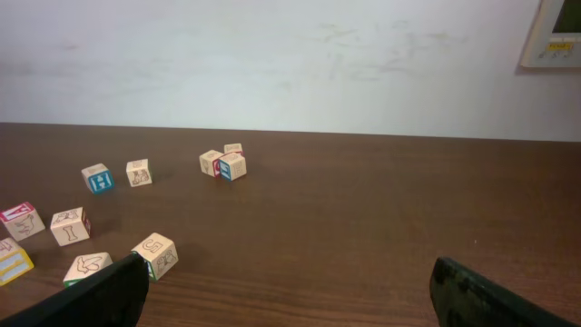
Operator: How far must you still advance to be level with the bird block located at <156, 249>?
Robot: Moving straight along its axis, the tool tip reaches the level of the bird block located at <156, 249> after 16.0 cm.
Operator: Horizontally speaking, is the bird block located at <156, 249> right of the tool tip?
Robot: No
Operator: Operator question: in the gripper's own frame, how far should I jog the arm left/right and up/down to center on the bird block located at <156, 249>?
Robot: The in-plane displacement from the gripper axis to the bird block located at <156, 249> amounts to 13.3 cm left and 13.1 cm down.
